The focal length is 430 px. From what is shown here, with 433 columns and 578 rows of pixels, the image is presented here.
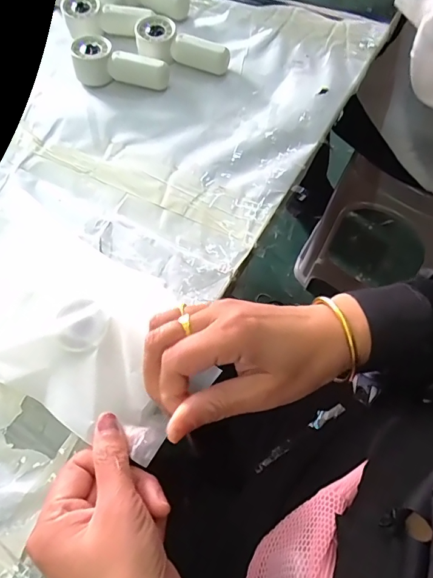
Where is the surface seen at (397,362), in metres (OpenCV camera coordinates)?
(0.130, 0.053, 0.309)

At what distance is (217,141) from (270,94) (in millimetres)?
89

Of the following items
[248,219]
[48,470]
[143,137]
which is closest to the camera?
[48,470]

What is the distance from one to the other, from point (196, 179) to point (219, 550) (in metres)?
0.428

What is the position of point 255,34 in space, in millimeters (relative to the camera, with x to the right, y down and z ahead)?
(49, -317, 537)

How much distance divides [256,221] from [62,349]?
209mm

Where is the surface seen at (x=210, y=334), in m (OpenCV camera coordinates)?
(-0.003, 0.028, 0.262)

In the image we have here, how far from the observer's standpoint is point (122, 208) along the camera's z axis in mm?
419

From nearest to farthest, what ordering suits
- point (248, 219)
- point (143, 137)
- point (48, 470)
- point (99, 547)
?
1. point (99, 547)
2. point (48, 470)
3. point (248, 219)
4. point (143, 137)

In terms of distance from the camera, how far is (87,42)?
0.490 m

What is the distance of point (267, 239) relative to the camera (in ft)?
4.113

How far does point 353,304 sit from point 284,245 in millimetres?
982

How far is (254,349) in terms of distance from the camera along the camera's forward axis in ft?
0.853

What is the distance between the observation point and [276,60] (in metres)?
0.514

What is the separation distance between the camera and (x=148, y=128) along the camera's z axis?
46.7 centimetres

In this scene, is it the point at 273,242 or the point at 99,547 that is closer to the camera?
the point at 99,547

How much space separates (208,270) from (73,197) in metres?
0.160

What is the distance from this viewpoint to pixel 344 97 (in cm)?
48.7

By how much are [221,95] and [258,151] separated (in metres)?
0.096

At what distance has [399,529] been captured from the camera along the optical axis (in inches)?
10.29

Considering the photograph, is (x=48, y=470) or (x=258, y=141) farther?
(x=258, y=141)

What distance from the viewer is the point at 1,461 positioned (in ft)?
1.036

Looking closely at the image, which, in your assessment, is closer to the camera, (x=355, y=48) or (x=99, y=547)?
(x=99, y=547)
